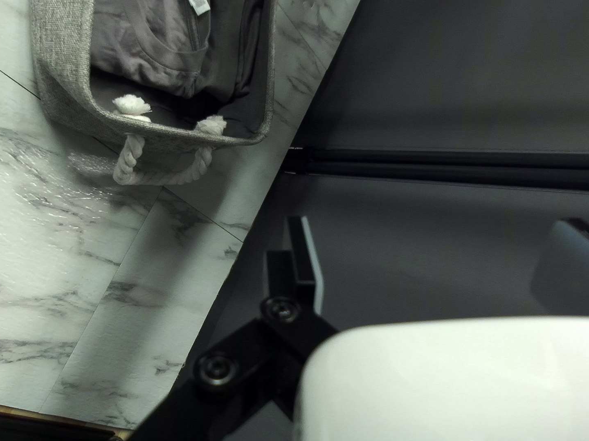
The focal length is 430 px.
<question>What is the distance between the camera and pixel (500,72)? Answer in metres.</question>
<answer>Approximately 0.553 m.</answer>
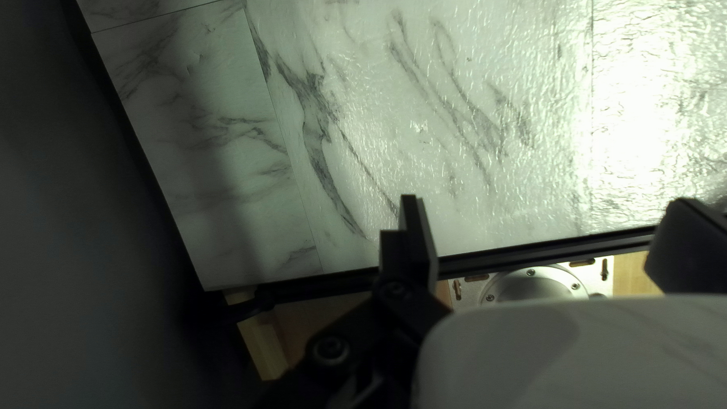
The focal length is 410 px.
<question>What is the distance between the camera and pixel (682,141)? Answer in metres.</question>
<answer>Approximately 0.403 m.</answer>
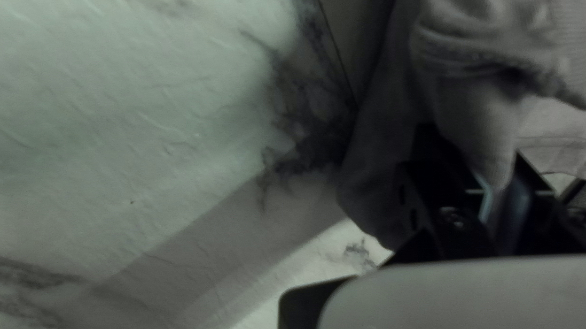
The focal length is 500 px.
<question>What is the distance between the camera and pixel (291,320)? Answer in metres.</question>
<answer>Approximately 0.099 m.</answer>
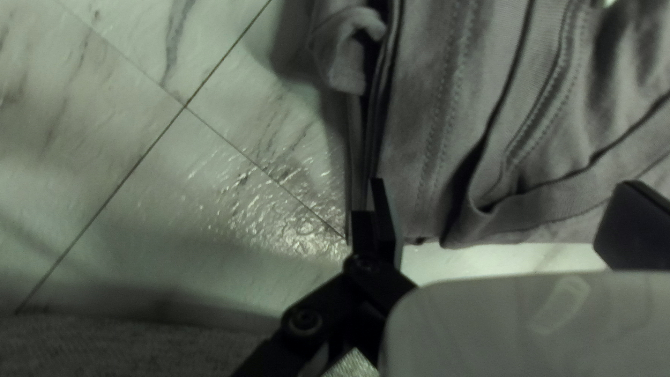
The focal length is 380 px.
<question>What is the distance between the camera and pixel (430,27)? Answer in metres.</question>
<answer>Approximately 0.143 m.</answer>
